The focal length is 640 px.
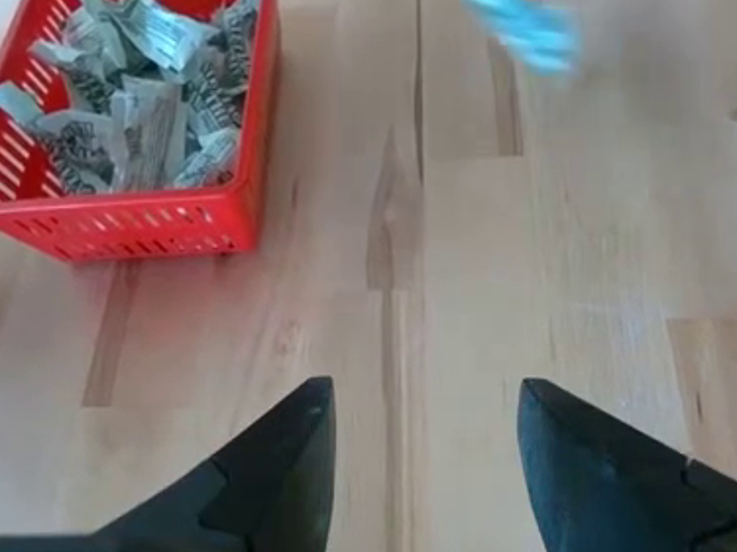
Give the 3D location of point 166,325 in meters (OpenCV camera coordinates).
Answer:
(-0.081, 0.020, 0.253)

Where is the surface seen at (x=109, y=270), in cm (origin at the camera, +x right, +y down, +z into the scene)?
(-11.0, -0.2, 27.0)

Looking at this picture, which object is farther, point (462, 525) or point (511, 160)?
point (511, 160)

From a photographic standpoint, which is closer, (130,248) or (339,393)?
(339,393)

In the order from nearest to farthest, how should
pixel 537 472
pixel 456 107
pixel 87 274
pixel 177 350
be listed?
pixel 537 472
pixel 177 350
pixel 87 274
pixel 456 107

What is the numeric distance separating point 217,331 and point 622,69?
21.4 cm

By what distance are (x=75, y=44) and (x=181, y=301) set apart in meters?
0.116

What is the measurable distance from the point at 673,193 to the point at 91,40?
0.244 m

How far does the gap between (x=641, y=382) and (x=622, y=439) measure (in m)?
0.152

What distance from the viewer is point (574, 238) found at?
0.820ft

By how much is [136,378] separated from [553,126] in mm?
203

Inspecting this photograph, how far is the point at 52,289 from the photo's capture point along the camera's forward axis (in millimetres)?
269

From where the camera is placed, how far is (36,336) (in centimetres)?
25.8

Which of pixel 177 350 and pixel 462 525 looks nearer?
pixel 462 525

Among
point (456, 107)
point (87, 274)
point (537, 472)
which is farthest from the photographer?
point (456, 107)

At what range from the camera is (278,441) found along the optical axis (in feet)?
0.260

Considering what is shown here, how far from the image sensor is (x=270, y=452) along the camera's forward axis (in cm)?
7.5

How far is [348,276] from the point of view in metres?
0.255

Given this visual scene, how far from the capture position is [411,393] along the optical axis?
0.226 meters

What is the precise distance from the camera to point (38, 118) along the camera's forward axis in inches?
9.61

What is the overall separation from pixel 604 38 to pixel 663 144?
0.224ft

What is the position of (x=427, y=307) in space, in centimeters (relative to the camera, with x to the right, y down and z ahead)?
(2.2, 1.2, 24.3)

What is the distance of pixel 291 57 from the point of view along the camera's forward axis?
323mm
